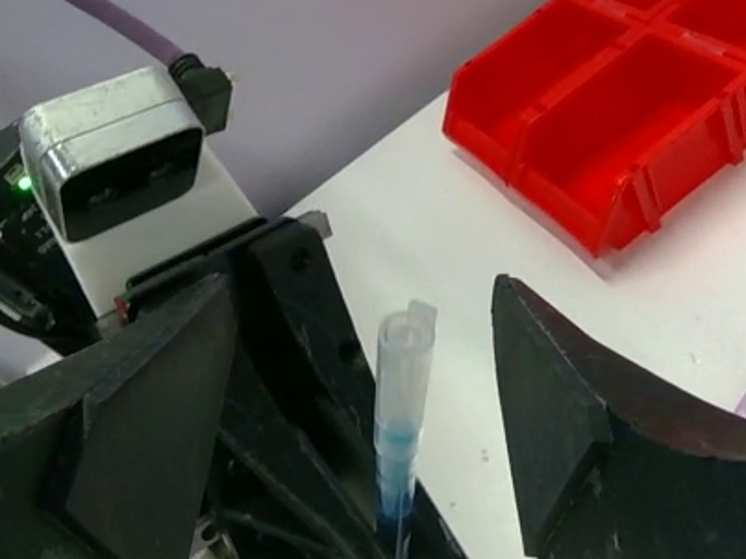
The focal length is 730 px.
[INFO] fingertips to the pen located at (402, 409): 32 millimeters
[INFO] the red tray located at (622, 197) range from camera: 530 millimeters
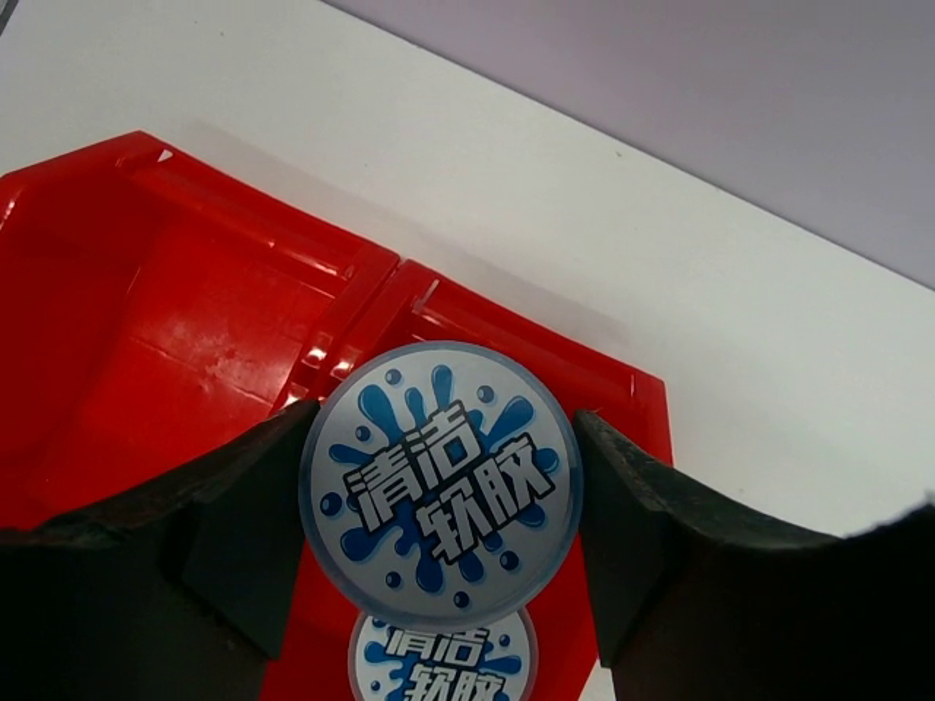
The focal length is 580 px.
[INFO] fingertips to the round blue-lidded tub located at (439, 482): 29 millimeters
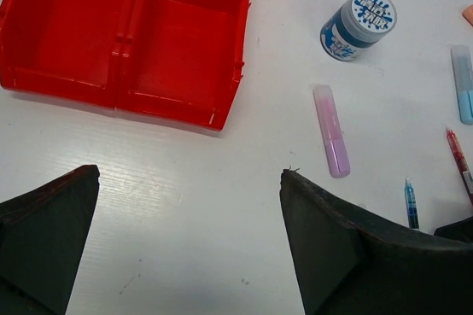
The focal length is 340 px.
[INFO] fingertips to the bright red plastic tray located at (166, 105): 218 millimeters
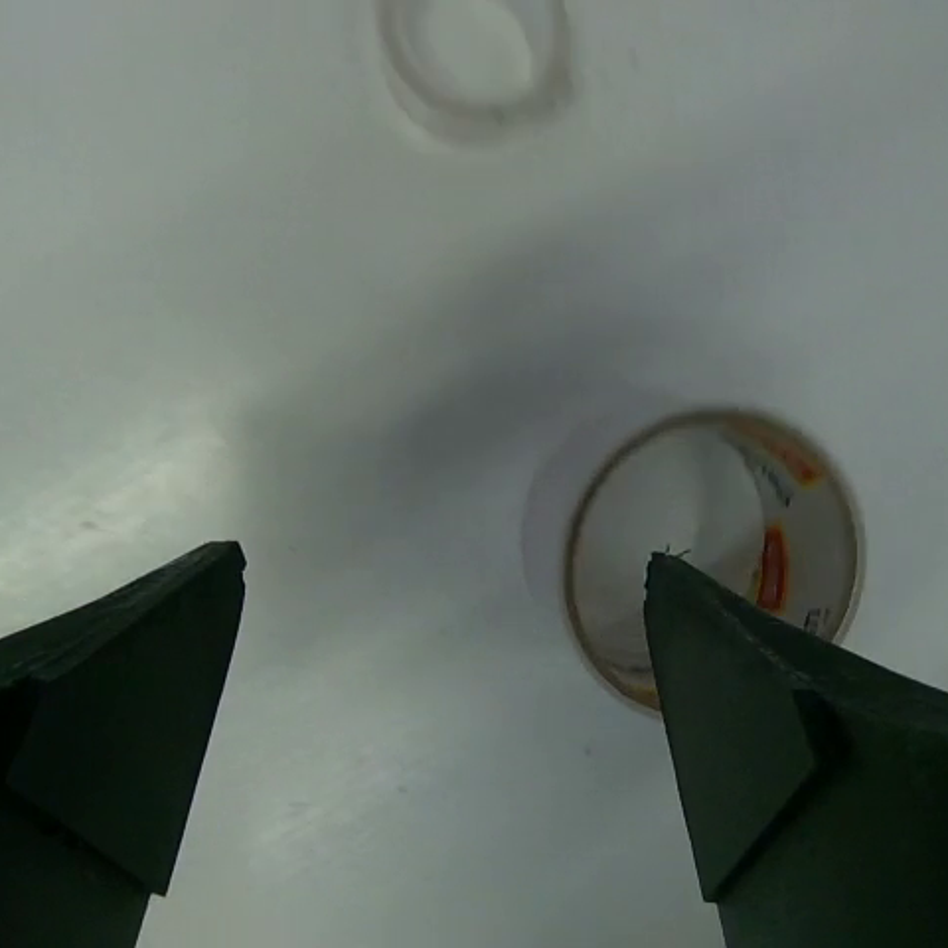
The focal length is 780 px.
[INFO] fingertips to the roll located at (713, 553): 135 millimeters
